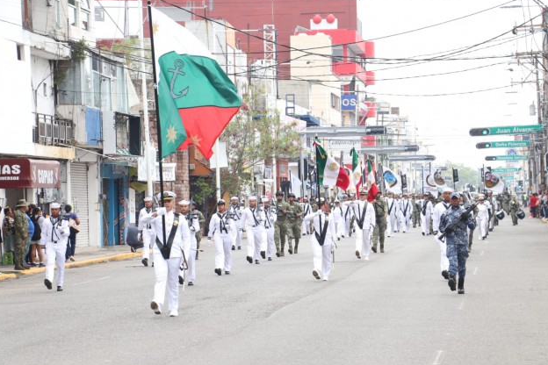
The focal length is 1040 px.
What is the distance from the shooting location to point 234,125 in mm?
53570

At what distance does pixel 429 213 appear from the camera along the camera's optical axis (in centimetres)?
4183

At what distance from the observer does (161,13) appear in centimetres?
1719

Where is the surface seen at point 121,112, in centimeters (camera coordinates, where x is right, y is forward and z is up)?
(-584, 4001, 268)

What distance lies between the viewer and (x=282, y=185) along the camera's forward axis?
63812 millimetres

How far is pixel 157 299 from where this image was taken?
15071mm

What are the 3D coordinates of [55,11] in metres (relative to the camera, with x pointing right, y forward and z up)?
(-7.69, 36.77, 6.02)

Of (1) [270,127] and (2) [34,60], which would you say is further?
(1) [270,127]

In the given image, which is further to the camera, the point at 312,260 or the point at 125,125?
the point at 125,125

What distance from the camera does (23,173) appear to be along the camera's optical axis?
3000 cm

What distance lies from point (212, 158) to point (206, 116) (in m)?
31.9

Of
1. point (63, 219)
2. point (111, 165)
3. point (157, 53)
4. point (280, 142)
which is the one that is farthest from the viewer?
point (280, 142)

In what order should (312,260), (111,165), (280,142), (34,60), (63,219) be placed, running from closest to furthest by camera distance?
(63,219)
(312,260)
(34,60)
(111,165)
(280,142)

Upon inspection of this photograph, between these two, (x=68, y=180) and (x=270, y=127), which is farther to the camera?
(x=270, y=127)

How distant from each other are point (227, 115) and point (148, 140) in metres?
20.5

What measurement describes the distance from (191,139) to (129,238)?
16.7 meters

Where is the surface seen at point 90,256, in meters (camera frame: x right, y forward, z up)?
(-5.99, 33.94, -2.42)

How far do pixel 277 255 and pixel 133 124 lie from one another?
1243 centimetres

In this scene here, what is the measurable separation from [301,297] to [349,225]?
102ft

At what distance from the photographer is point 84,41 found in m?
37.7

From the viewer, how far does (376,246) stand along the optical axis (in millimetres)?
31571

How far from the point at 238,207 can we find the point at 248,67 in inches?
1309

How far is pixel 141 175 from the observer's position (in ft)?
134
